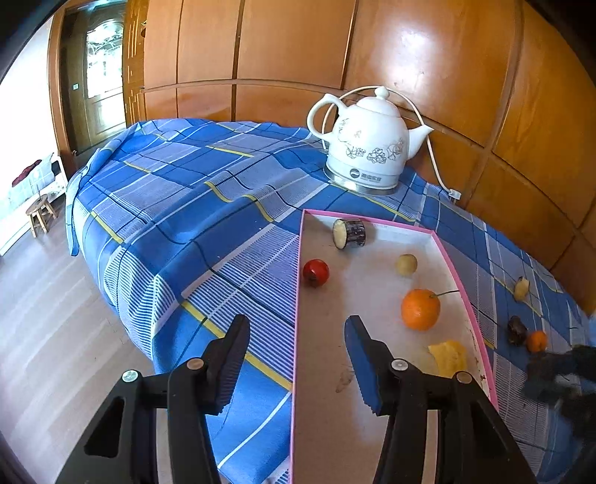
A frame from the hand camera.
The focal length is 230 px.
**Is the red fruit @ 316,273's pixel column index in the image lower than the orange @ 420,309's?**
yes

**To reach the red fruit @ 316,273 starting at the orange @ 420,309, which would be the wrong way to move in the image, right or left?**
right

